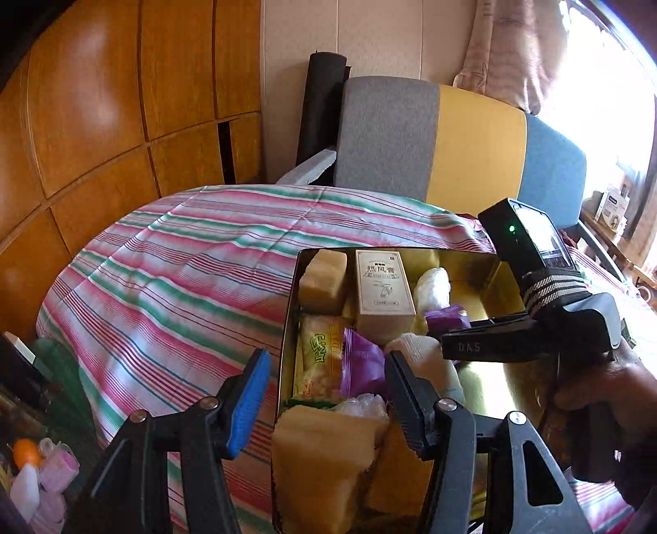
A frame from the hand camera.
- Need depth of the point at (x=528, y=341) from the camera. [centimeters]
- 10.2 cm
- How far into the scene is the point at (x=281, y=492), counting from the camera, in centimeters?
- 10.2 cm
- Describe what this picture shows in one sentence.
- A hand holds a black device with a screen over an open gold-coloured container of blocks, packets and a small box, set on a striped cloth, with black gripper jaws with blue tips in the foreground and a grey, yellow and blue seat behind.
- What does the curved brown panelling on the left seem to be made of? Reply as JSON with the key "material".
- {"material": "wood"}
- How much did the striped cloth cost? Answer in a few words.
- Can't tell from the photo.
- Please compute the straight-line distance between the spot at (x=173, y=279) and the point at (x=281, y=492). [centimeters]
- 31.4 cm
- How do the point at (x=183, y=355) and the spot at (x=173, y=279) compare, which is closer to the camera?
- the point at (x=183, y=355)
